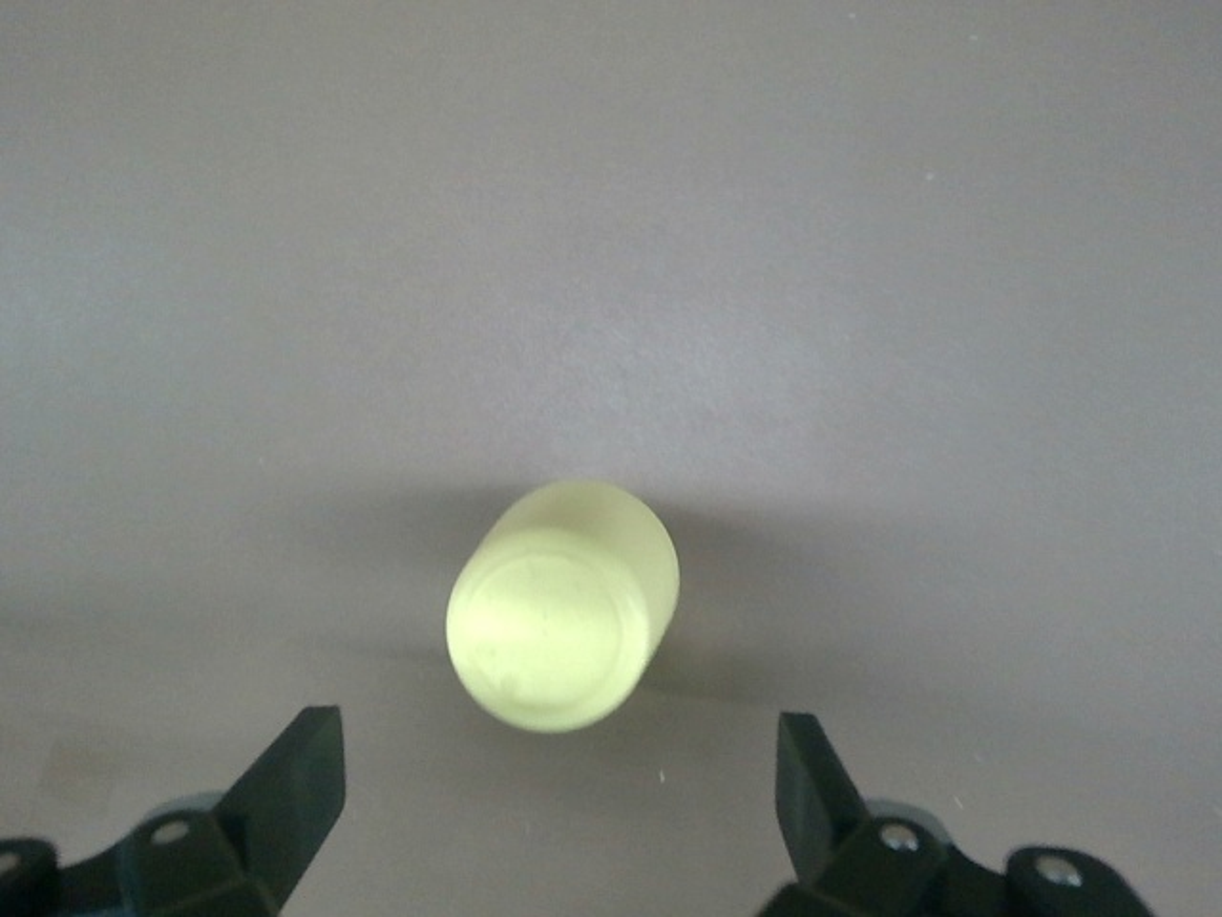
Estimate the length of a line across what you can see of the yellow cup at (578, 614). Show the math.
True size ≈ 5.7 cm
Endpoints: (473, 554), (652, 656)
Size in the image = sqrt((652 - 473)^2 + (656 - 554)^2) = 206 px
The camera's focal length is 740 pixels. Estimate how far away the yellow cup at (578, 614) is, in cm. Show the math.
Distance = focal length * true size / size in the image = 740 * 5.7 / 206 = 20.5 cm
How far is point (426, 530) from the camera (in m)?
0.286
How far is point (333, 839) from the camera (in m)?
0.290
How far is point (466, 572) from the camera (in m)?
0.206
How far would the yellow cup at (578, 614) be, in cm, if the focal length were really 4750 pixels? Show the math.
Distance = focal length * true size / size in the image = 4750 * 5.7 / 206 = 131.4 cm
